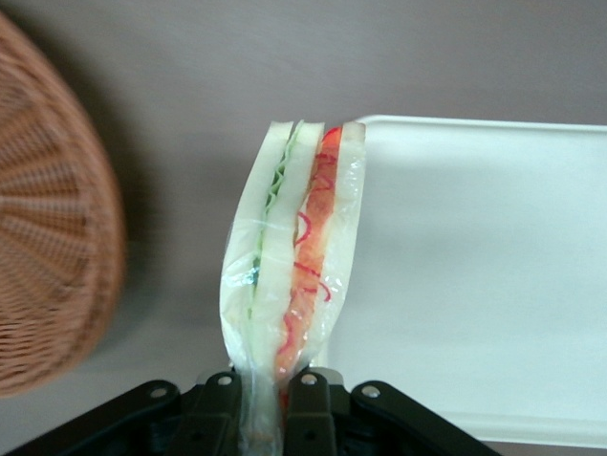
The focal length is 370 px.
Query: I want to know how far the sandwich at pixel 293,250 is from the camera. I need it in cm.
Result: 13.3 cm.
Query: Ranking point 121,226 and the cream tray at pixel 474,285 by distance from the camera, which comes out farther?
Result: Farther: the cream tray at pixel 474,285
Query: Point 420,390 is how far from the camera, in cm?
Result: 31.8 cm.
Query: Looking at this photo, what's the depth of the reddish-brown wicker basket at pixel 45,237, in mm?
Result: Somewhere near 273 mm.
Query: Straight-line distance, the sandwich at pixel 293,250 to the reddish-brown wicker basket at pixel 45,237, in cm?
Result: Straight line: 23.4 cm.
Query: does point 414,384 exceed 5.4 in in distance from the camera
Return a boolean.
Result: true
